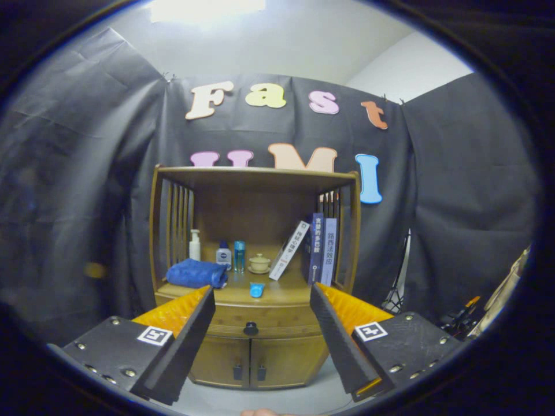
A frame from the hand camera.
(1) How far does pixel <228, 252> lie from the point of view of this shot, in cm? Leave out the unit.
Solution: 68.5
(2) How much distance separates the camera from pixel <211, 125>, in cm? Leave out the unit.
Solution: 93.6
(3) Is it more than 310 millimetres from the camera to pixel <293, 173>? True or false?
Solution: true
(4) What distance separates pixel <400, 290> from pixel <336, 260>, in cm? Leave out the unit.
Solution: 89.8
